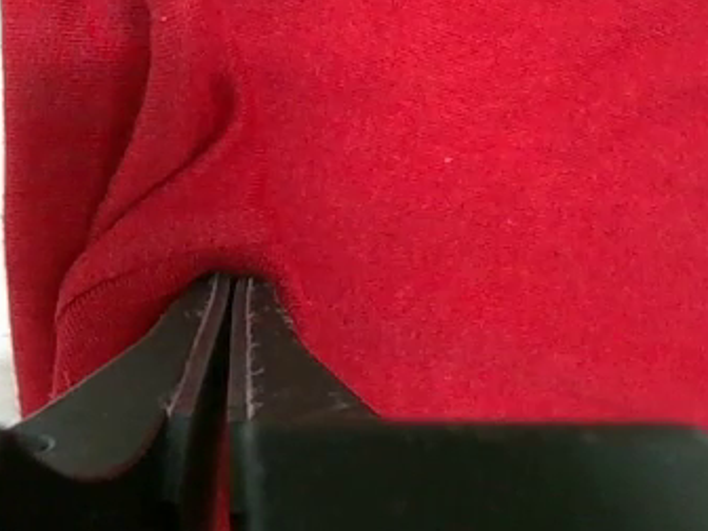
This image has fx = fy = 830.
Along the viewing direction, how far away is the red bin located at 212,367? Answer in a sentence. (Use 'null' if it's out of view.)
null

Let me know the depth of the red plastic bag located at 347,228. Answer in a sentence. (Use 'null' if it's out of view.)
null

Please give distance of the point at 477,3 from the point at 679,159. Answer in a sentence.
The 3D distance between the point at 477,3 and the point at 679,159 comes to 5.4 cm.

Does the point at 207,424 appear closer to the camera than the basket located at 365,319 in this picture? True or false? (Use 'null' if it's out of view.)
null

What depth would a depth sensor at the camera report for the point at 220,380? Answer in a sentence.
The point at 220,380 has a depth from the camera of 10.2 cm.

